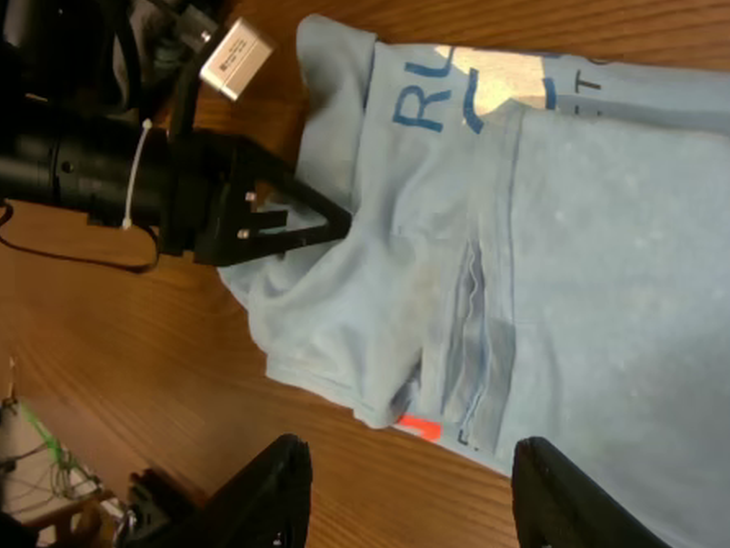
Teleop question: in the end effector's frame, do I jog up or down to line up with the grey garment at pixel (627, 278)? down
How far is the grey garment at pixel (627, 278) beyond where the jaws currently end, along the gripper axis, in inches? 6.3 in
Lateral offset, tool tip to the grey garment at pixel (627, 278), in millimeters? 105 mm right
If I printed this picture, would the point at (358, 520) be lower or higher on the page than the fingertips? lower
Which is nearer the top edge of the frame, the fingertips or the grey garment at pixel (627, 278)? the grey garment at pixel (627, 278)
